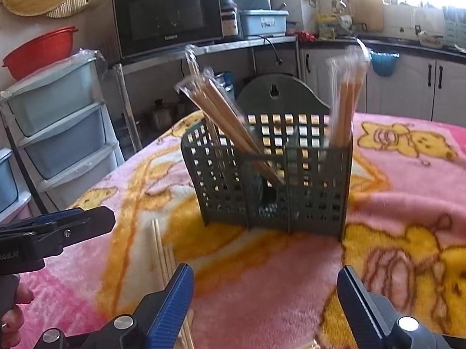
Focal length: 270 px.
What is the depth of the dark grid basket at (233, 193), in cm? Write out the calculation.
Physical size ≈ 13.4 cm
Edges: (258, 226), (270, 114)
Size in the image = sqrt((270 - 258)^2 + (226 - 114)^2) = 113 px
Distance = focal length * physical size / size in the image = 270 * 13.4 / 113 = 32.0 cm
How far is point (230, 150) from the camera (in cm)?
26.4
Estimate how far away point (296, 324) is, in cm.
20.9
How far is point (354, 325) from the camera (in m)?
0.091
